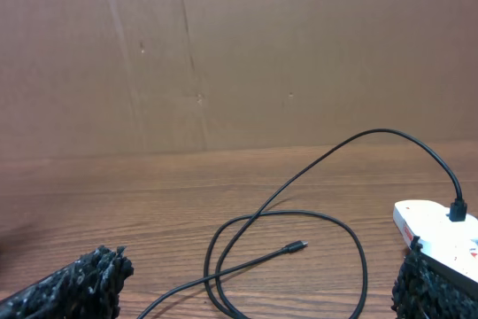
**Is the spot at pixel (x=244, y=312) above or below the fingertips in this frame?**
The spot at pixel (x=244, y=312) appears below the fingertips in the frame.

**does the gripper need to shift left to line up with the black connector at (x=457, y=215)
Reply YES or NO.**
NO.

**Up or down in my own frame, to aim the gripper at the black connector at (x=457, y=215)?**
The gripper should go down.

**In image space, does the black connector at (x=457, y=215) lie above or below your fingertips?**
The black connector at (x=457, y=215) appears above the fingertips in the image.

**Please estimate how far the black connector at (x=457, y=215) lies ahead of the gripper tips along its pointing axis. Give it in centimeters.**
Roughly 16.4cm ahead of the tips.

